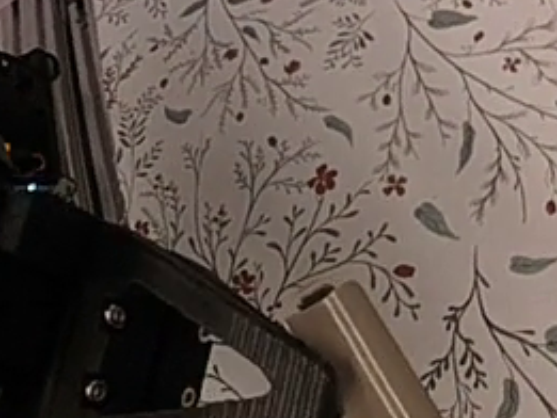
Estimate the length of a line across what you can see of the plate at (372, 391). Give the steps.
Actual size ≈ 2.0 cm
Opposite edges: (339, 413), (410, 369)
Size in pixels = √((410 - 339)² + (413 - 369)²) = 84 px
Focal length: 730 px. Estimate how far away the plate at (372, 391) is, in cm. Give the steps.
Depth = focal length · actual size / size in pixels = 730 · 2.0 / 84 = 17.4 cm
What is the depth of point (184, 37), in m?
0.557
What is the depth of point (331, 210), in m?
0.420
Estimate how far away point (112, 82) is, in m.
0.557
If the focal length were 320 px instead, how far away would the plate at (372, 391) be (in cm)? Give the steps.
Depth = focal length · actual size / size in pixels = 320 · 2.0 / 84 = 7.6 cm
